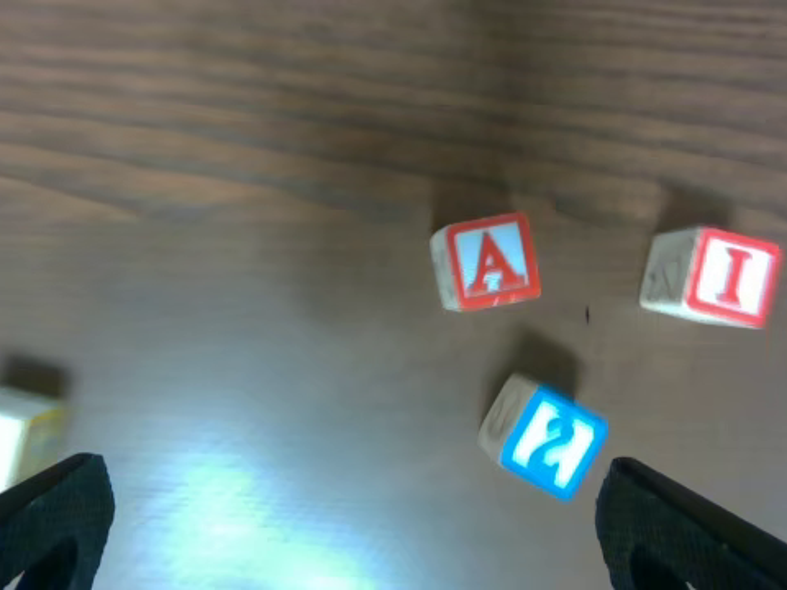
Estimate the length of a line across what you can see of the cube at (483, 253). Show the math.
Actual size ≈ 3.0 cm
Edge pixels: (477, 219), (493, 305)
Apparent size = √((493 − 477)² + (305 − 219)²) = 87 px
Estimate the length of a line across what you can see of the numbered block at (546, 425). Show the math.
Actual size ≈ 3.1 cm
Edge pixels: (518, 476), (563, 397)
Apparent size = √((563 − 518)² + (476 − 397)²) = 91 px
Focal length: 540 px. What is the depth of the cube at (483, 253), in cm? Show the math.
Depth = focal length × actual size ÷ apparent size = 540 × 3.0 ÷ 87 = 18.6 cm
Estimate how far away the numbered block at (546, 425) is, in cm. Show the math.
Depth = focal length × actual size ÷ apparent size = 540 × 3.1 ÷ 91 = 18.4 cm
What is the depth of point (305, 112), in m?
0.214
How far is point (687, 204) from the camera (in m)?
0.216
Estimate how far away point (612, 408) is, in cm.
21.6
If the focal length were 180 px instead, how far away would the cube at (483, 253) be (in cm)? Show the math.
Depth = focal length × actual size ÷ apparent size = 180 × 3.0 ÷ 87 = 6.2 cm
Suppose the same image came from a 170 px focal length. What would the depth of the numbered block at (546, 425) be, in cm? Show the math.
Depth = focal length × actual size ÷ apparent size = 170 × 3.1 ÷ 91 = 5.8 cm
